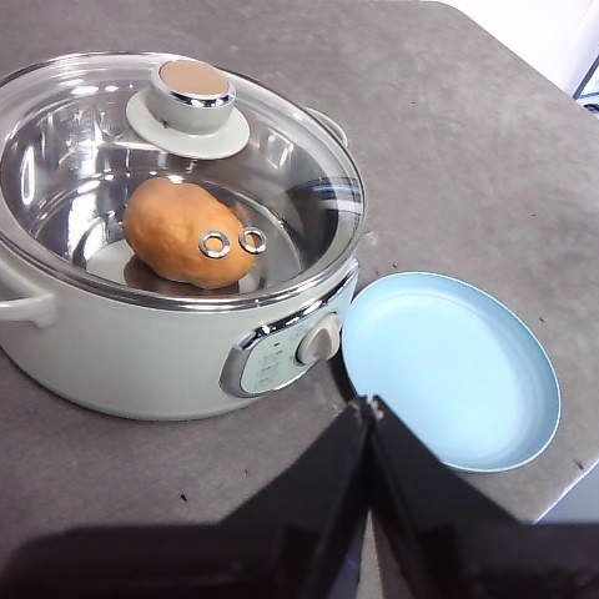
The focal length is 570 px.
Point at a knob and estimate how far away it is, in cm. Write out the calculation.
Location: (317, 346)
Edge pixels: (301, 362), (339, 324)
Apparent size = √((339 − 301)² + (362 − 324)²) = 54 px
Actual size ≈ 3.5 cm
Depth = focal length × actual size ÷ apparent size = 570 × 3.5 ÷ 54 = 36.9 cm
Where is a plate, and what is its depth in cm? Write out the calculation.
Location: (431, 343)
Edge pixels: (360, 292), (548, 443)
Apparent size = √((548 − 360)² + (443 − 292)²) = 241 px
Actual size ≈ 20.2 cm
Depth = focal length × actual size ÷ apparent size = 570 × 20.2 ÷ 241 = 47.8 cm
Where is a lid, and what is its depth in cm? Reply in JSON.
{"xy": [54, 156], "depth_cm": 37.5}
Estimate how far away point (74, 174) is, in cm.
39.8
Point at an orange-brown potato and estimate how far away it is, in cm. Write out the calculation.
Location: (167, 215)
Edge pixels: (133, 195), (241, 277)
Apparent size = √((241 − 133)² + (277 − 195)²) = 136 px
Actual size ≈ 8.9 cm
Depth = focal length × actual size ÷ apparent size = 570 × 8.9 ÷ 136 = 37.3 cm
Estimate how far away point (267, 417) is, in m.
0.419
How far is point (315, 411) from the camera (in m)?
0.434
